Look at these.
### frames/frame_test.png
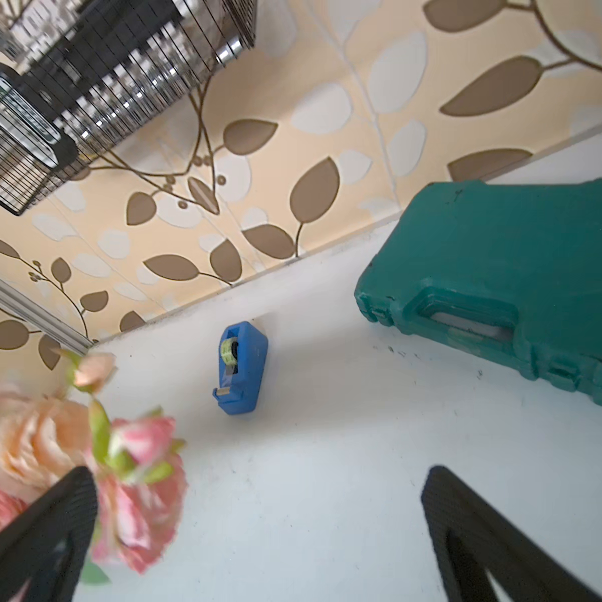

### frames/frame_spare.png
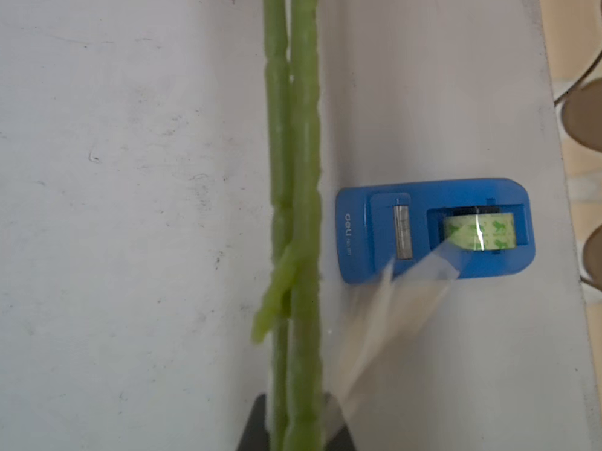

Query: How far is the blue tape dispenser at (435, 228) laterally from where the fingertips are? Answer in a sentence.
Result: Relative to the jaws, the side-to-side position of the blue tape dispenser at (435, 228) is 7.9 centimeters to the right.
